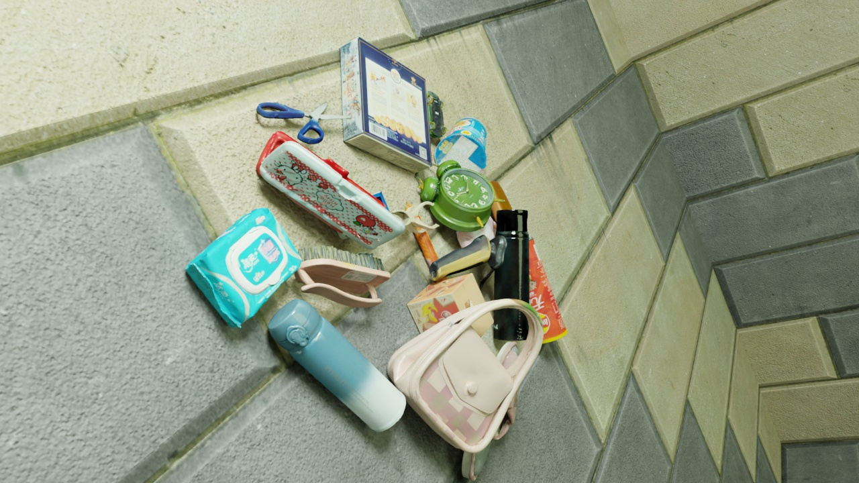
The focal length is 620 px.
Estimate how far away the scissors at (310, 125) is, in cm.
88.1
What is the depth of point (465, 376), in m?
0.878
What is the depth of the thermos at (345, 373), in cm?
79.5
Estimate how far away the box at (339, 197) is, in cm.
83.7
